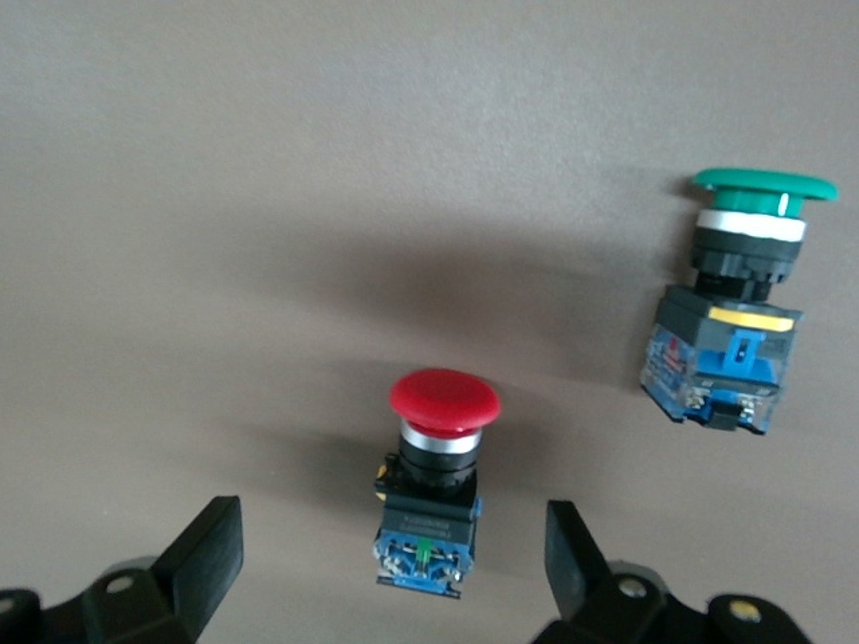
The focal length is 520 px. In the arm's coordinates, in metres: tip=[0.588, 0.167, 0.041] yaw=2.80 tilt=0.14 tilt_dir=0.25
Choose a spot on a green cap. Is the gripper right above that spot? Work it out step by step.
Green cap: pixel (765, 184)
Where the gripper would land: (408, 481)
Error right in the picture ≈ 0.105 m
Error up in the picture ≈ 0.100 m
Picture right, in the arm's axes = (cos(yaw), sin(yaw)) = (cos(2.80), sin(2.80)) = (-0.942, 0.335)
Picture up, in the arm's axes = (-sin(yaw), cos(yaw)) = (-0.335, -0.942)
Move = error right * picture right + error up * picture up = 0.105 * (-0.942, 0.335) + 0.100 * (-0.335, -0.942) = (-0.132, -0.059) m
Target = tip + move = (0.588, 0.167) + (-0.132, -0.059) = (0.456, 0.108) m
Length of the move = sqrt((-0.132)^2 + (-0.059)^2) = 0.145 m
Lined up (within 0.02 m)? 0.145 >= 0.02, so no
